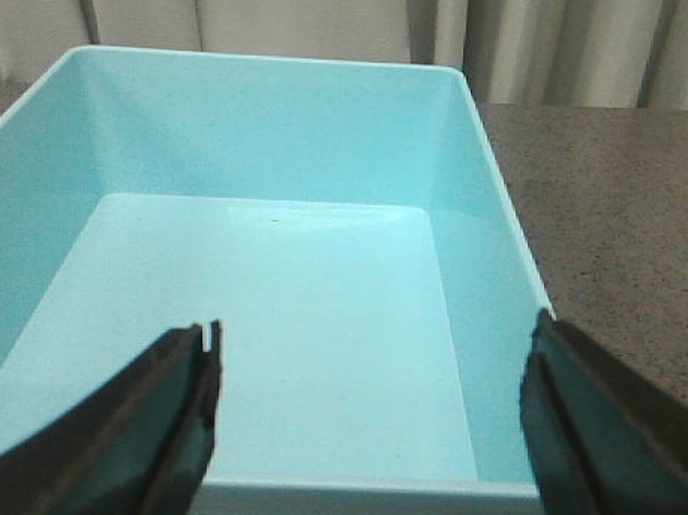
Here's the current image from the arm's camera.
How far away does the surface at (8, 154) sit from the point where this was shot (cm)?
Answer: It's 36.1 cm away.
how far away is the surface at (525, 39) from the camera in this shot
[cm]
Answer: It's about 65.3 cm away.
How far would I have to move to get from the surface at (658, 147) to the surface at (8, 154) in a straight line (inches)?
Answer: Best guess: 19.9 in.
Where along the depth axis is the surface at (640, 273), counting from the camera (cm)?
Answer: Estimated at 46.1 cm.
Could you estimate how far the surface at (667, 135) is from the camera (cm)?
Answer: Approximately 64.1 cm.
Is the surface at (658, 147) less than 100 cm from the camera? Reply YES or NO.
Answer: YES
